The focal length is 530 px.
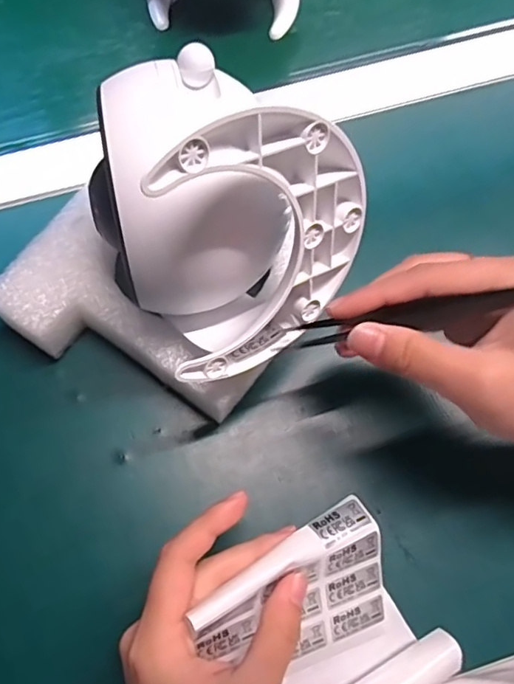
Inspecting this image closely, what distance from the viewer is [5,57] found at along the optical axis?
404mm

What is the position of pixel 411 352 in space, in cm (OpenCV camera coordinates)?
(6.3, 0.5, 22.5)

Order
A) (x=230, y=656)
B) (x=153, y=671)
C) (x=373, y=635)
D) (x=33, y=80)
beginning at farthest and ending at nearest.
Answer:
(x=33, y=80), (x=373, y=635), (x=230, y=656), (x=153, y=671)

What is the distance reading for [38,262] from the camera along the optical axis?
300 mm

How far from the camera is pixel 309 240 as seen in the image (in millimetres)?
243

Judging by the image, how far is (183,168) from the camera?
0.189 metres

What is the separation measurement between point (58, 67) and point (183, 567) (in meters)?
0.372

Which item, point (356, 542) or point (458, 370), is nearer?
point (458, 370)

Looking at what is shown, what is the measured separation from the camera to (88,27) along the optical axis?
42.2 centimetres

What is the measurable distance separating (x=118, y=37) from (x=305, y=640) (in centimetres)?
43.4

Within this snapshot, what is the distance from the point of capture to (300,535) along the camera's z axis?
0.818ft

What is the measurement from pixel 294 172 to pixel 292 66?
22.5 cm

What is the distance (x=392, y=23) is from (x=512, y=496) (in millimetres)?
353

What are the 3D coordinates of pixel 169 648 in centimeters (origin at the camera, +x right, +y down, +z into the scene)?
(-3.6, 12.7, 20.8)

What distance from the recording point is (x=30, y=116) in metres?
0.388

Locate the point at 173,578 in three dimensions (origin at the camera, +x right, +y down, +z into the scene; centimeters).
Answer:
(-3.6, 10.2, 21.8)

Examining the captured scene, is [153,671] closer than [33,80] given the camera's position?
Yes

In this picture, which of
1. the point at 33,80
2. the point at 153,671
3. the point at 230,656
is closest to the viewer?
the point at 153,671

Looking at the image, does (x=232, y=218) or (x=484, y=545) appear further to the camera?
(x=484, y=545)

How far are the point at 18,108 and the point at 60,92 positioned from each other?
34 mm

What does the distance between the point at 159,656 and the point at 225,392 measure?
0.416 feet

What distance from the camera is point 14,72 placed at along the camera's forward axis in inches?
15.74

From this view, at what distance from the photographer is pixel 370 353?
23.1 cm
